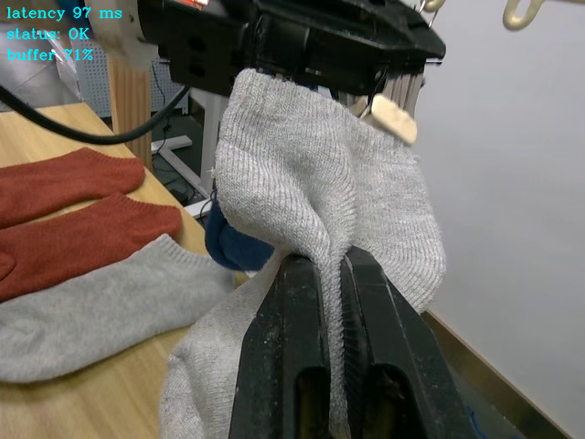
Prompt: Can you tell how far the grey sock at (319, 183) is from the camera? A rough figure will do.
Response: About 10 cm.

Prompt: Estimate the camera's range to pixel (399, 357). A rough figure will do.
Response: About 6 cm.

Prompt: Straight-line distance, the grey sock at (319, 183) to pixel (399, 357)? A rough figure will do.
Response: About 5 cm.

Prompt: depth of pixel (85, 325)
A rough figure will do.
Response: About 29 cm.

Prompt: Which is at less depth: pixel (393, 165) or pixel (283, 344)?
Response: Pixel (283, 344).

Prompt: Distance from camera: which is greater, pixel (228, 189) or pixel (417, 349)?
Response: Pixel (228, 189).

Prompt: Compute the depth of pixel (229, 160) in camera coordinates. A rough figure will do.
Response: About 10 cm.

